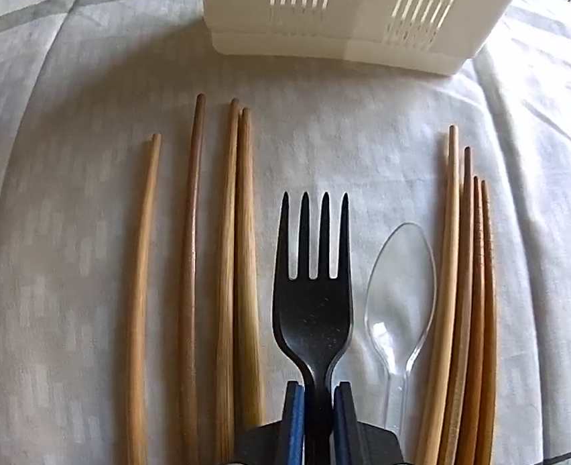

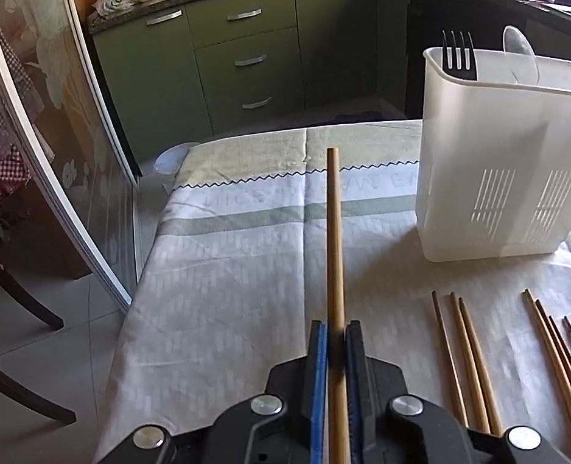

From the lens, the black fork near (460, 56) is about 210 millimeters away.
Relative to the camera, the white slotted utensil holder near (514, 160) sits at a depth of 201 millimeters.
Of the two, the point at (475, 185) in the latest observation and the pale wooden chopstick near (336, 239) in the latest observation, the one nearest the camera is the pale wooden chopstick near (336, 239) in the latest observation.
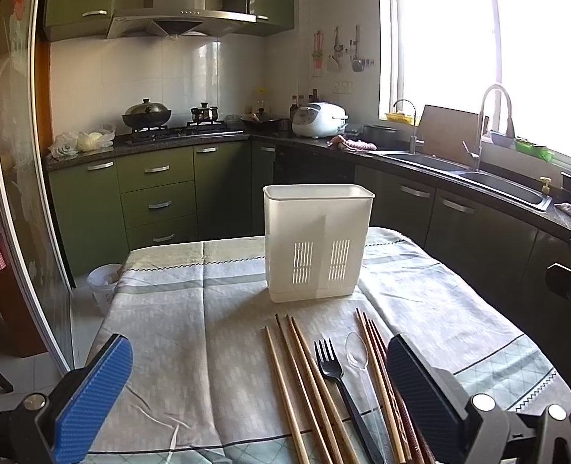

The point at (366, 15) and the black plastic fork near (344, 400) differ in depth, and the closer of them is the black plastic fork near (344, 400).
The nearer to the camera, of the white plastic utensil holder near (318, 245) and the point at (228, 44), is the white plastic utensil holder near (318, 245).
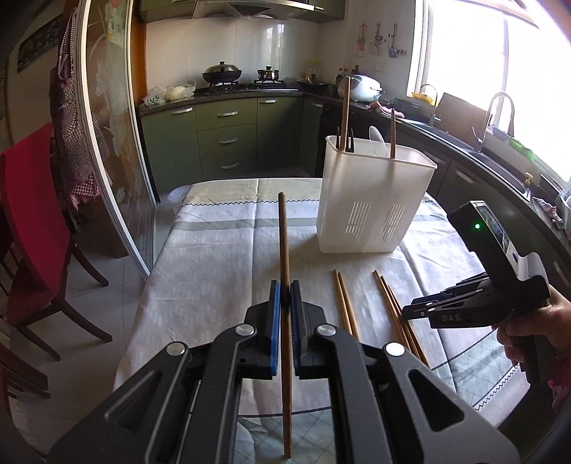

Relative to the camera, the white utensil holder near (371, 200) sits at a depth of 250 millimeters.
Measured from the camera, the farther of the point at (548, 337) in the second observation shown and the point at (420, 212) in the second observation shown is the point at (420, 212) in the second observation shown.
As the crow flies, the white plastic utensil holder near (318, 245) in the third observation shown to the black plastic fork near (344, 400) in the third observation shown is 200 millimeters.
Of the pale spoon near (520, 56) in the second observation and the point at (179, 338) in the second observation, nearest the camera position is the pale spoon near (520, 56) in the second observation.
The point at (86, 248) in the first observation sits 150 millimeters from the camera.
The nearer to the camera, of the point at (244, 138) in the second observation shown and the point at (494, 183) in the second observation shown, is the point at (494, 183) in the second observation shown.
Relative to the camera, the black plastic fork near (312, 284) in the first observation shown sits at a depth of 133 millimeters.
